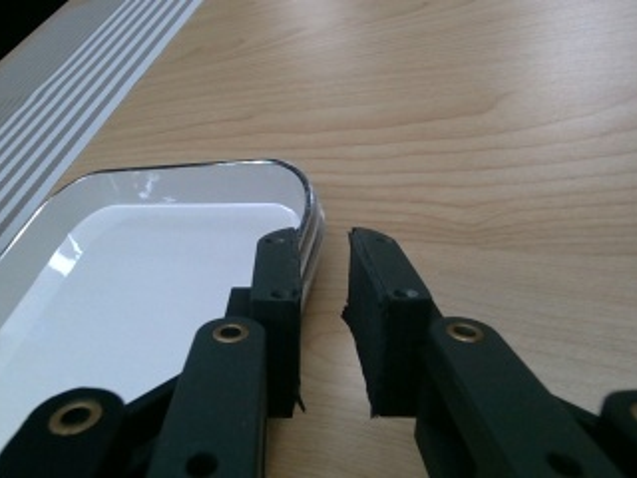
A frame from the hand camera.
Which has more distance from the camera: the spot at column 2, row 245 or the spot at column 542, row 190?
the spot at column 2, row 245
is the spot at column 532, row 309 further away than 30 centimetres from cam
Reply YES or NO.
NO
Can you tell how far the spot at column 24, row 383 is from the camera in cm?
around 17.0 centimetres
Camera distance of the spot at column 409, row 62 in cm?
around 23.4 centimetres
what's the gap in depth from the spot at column 170, row 335 to the spot at column 110, row 287
In cm, please.
around 2.7 centimetres
